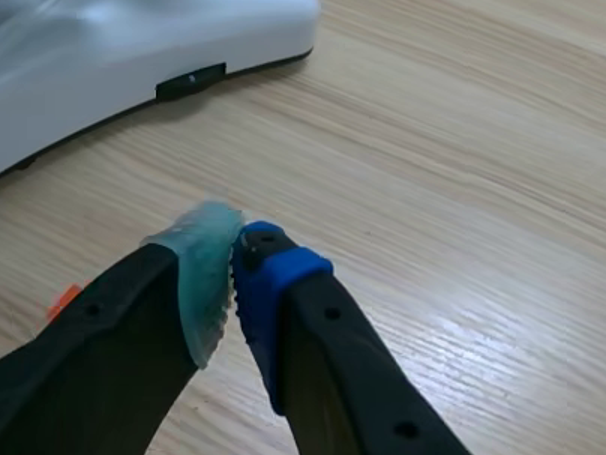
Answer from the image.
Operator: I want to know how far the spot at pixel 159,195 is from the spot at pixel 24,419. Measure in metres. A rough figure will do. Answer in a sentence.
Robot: I get 0.24 m.
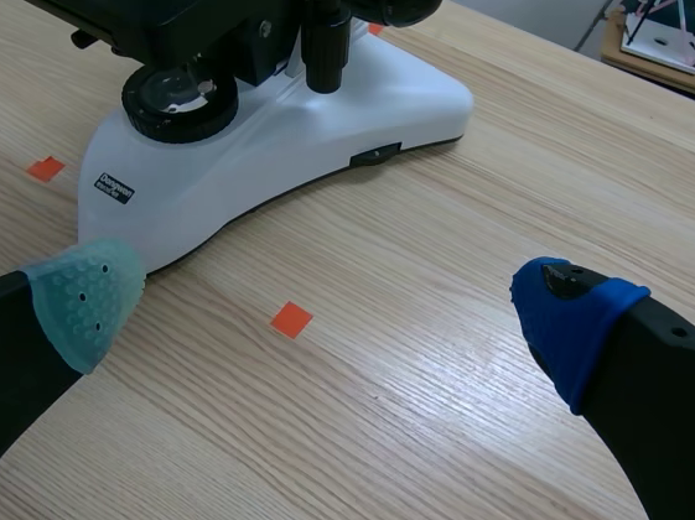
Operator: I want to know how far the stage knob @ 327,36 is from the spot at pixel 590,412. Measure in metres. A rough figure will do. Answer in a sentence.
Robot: I get 0.23 m.
